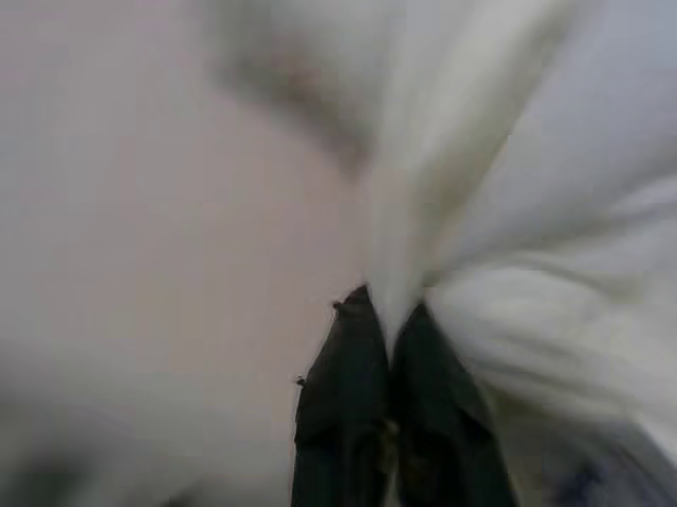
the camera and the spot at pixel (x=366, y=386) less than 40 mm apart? No
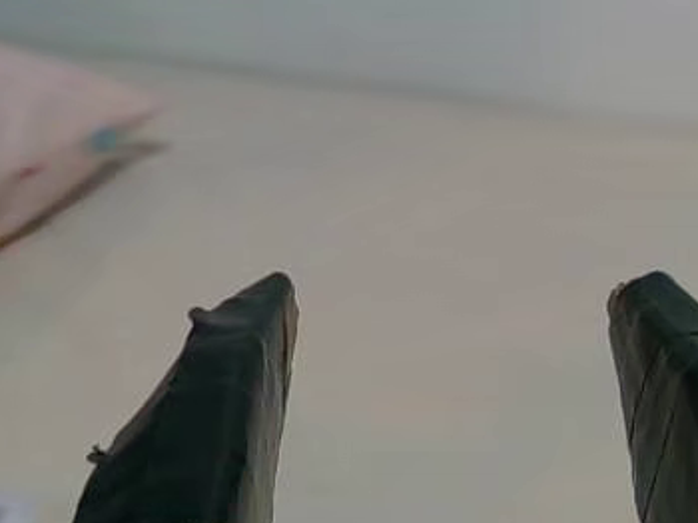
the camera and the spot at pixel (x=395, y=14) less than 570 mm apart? No
